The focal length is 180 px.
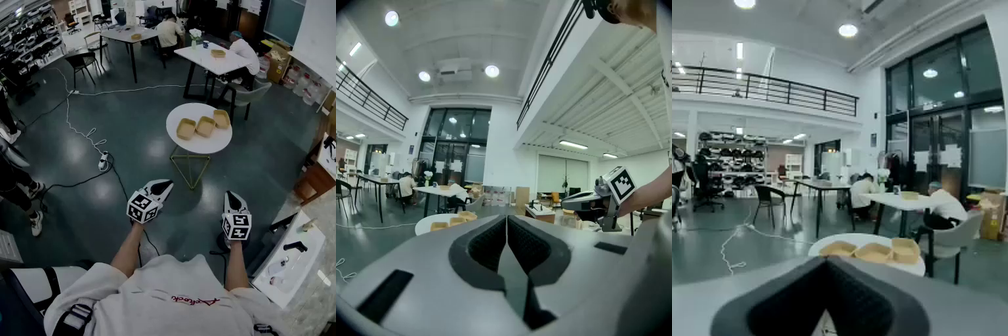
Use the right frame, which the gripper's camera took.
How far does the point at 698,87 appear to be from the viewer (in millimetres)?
4029

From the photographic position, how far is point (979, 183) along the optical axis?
11.247ft

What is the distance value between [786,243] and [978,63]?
532.7cm

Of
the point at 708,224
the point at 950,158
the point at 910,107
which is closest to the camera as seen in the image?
the point at 708,224

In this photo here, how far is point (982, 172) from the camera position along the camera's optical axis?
11.131 ft

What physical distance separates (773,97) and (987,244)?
20.329 feet

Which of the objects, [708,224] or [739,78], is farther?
[739,78]

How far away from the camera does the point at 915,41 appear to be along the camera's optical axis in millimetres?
4306

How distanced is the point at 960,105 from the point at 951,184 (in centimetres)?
187.5

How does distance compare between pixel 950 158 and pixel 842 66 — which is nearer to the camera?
pixel 950 158

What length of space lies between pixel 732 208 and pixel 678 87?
155.48 inches

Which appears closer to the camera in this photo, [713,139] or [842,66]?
[713,139]

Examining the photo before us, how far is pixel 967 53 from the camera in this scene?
349.0 centimetres

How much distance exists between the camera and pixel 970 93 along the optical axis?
11.734ft

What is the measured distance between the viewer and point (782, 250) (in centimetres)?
201.3

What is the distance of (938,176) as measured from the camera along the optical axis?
4.291 metres

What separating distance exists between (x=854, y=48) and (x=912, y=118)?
3.670 m

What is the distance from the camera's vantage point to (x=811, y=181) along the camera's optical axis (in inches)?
122.50

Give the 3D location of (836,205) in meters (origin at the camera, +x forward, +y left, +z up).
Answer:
(4.612, 0.089, -0.960)

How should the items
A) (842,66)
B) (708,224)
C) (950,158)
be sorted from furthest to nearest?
1. (842,66)
2. (950,158)
3. (708,224)

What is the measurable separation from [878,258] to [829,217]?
9.390 feet

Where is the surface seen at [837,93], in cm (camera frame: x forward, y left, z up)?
(609.5, 6.7, 262.0)

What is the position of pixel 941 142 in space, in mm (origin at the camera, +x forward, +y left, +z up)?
(4226, -2560, 622)
